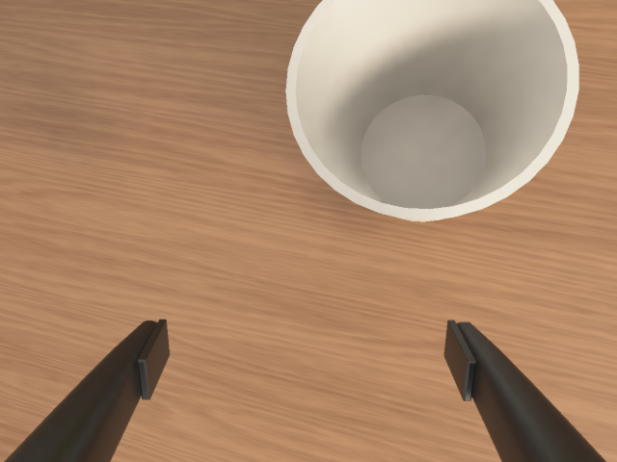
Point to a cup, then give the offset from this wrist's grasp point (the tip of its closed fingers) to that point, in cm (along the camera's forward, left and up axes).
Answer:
[431, 100], offset (5.7, -5.4, 9.1)

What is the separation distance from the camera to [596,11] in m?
0.225

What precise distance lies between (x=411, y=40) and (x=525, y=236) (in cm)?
9.1

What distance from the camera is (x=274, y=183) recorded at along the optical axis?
0.242 meters

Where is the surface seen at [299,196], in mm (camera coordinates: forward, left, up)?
(239, 4, 15)

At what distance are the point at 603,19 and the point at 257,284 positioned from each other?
18.6cm

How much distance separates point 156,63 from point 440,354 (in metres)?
0.192

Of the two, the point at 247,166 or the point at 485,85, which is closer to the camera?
the point at 485,85

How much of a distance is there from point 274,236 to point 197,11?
4.78 inches

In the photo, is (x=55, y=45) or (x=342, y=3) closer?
(x=342, y=3)

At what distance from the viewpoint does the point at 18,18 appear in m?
0.285

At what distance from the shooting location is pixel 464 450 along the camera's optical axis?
0.688 feet

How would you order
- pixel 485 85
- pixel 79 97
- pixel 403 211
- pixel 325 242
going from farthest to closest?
pixel 79 97, pixel 325 242, pixel 485 85, pixel 403 211

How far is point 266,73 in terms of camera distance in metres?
0.251

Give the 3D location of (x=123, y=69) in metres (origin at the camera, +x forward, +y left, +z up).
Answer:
(0.267, 0.093, 0.081)

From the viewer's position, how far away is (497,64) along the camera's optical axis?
18.7 cm

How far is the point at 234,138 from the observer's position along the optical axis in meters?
0.249

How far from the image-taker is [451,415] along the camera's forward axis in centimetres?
21.3
